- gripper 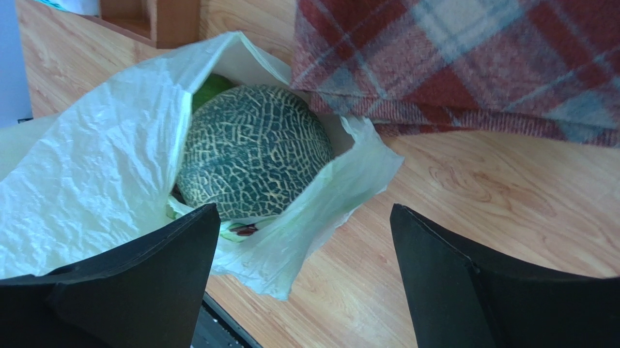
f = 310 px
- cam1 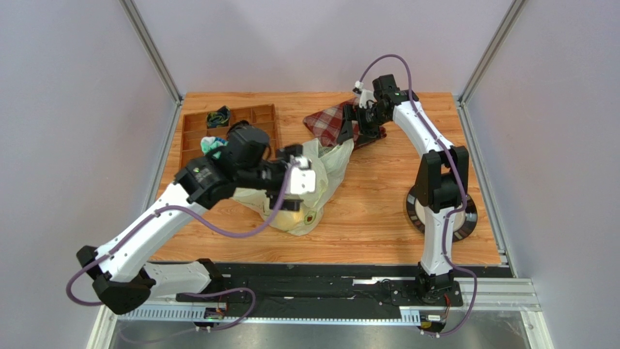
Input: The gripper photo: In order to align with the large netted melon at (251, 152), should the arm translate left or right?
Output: left
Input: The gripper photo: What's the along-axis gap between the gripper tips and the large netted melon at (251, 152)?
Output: ~4.6 cm
